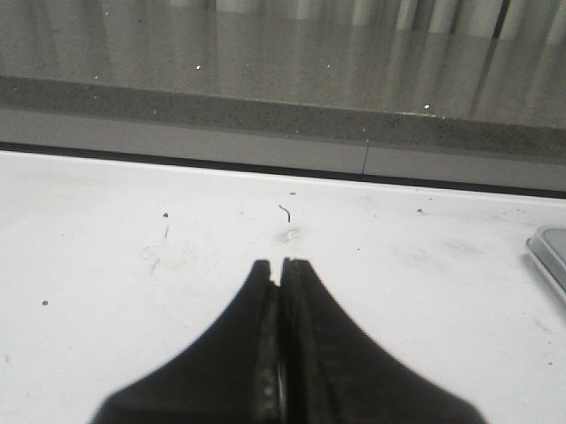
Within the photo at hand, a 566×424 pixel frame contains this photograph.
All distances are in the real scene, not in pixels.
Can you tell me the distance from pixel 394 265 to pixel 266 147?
216mm

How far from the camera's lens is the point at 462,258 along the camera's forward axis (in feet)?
1.390

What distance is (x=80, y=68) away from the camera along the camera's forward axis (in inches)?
21.14

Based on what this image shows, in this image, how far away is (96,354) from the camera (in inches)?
11.57

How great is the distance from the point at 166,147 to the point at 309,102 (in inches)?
7.24

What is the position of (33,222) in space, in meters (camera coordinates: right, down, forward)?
(-0.237, 0.028, 0.414)

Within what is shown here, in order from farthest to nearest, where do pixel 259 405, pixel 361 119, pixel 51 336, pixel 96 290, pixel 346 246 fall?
pixel 361 119 → pixel 346 246 → pixel 96 290 → pixel 51 336 → pixel 259 405

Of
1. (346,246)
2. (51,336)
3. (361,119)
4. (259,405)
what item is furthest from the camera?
(361,119)

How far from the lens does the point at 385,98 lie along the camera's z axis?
0.544 m

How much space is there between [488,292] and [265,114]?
29.5cm

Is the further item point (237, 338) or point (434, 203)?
point (434, 203)

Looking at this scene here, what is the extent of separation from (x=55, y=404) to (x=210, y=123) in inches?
13.04

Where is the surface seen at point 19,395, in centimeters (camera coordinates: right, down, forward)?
(-16.0, 12.3, 26.4)

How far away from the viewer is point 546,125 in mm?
503

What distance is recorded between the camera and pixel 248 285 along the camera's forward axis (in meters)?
0.109

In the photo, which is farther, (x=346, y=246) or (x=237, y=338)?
(x=346, y=246)

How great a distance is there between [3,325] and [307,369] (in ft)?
1.030

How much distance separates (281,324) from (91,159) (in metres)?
0.494

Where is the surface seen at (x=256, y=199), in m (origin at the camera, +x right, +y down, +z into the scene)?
(-0.030, 0.008, 0.488)

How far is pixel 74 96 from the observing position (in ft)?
1.640

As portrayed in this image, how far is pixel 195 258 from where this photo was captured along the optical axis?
0.389 metres

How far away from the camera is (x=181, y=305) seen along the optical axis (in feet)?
1.111

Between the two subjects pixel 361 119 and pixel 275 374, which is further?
pixel 361 119
